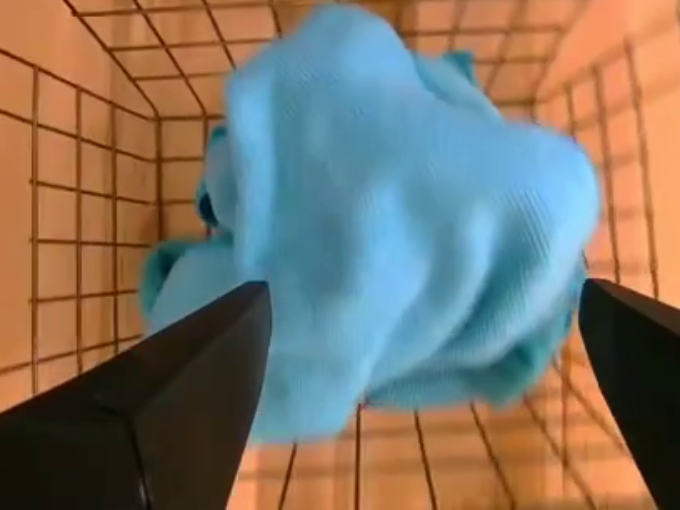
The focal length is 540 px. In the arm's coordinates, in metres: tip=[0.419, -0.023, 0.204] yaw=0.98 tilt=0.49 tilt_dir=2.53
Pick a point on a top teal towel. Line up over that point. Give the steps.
Top teal towel: pixel (397, 210)
Going straight down, the gripper lands at: (414, 294)
Error right in the image ≈ -0.006 m
Error up in the image ≈ 0.025 m
Image right, in the arm's axes = (cos(yaw), sin(yaw)) = (cos(0.98), sin(0.98)) = (0.557, 0.830)
Image up, in the arm's axes = (-sin(yaw), cos(yaw)) = (-0.830, 0.557)
Move = error right × image right + error up × image up = -0.006 × (0.557, 0.830) + 0.025 × (-0.830, 0.557) = (-0.024, 0.009) m
Goal = tip + move = (0.419, -0.023) + (-0.024, 0.009) = (0.395, -0.014) m
Distance to move = √((-0.024)² + 0.009²) = 0.026 m
Lined up before the move (within 0.02 m)? 0.026 ≥ 0.02, so no
